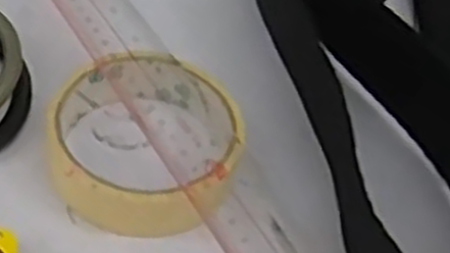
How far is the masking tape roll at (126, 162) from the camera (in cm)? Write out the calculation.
Edges: (46, 145), (245, 145)
Real span ≈ 8.9 cm
Span in the image = 245 − 46 = 199 px
Focal length ≈ 810 px
Depth = focal length × real span / span in the image = 810 × 8.9 / 199 = 36.2 cm
